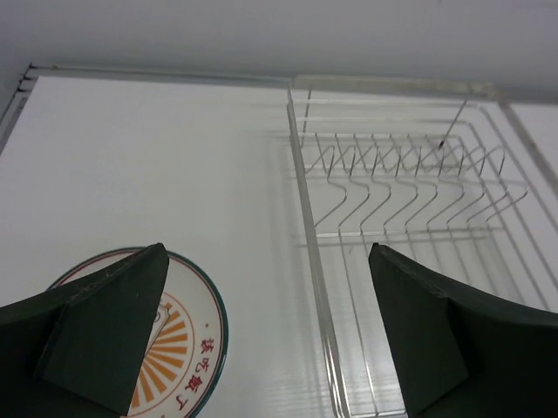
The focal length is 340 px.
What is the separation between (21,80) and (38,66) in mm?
40

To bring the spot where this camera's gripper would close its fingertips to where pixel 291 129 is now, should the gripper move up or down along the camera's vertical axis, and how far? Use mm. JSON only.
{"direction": "up", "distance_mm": 130}

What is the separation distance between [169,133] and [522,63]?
0.684 meters

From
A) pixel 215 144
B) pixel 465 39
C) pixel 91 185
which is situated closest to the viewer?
pixel 91 185

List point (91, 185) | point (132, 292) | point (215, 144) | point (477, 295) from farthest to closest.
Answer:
point (215, 144) → point (91, 185) → point (132, 292) → point (477, 295)

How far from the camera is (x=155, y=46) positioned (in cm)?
57.8

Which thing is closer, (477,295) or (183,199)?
(477,295)

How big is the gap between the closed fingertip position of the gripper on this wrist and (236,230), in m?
0.291

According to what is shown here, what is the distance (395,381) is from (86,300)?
355 mm

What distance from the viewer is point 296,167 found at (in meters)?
0.492

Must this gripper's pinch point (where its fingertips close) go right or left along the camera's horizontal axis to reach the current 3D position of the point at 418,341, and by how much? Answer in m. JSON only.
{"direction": "right", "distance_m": 0.046}

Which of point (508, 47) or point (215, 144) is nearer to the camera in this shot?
point (215, 144)

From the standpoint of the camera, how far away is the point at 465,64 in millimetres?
660

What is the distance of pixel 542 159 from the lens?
418 millimetres

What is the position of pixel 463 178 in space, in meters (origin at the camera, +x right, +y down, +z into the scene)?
(0.286, -0.048, 0.535)

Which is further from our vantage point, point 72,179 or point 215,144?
point 215,144

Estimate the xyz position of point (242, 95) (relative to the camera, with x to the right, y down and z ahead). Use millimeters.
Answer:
(-67, -195, 582)

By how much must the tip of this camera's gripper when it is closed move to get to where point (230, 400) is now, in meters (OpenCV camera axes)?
(-0.044, 0.168, 0.182)

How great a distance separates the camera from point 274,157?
0.512 m

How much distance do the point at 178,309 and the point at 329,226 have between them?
0.212 m

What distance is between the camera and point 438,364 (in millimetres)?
85

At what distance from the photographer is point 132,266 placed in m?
0.115

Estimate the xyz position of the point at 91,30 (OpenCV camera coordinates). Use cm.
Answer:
(-30.9, -29.0, 54.6)

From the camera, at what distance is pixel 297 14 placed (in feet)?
1.818

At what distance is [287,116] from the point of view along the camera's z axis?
565 mm

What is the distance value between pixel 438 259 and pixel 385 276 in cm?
36.2

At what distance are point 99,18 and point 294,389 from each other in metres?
0.600
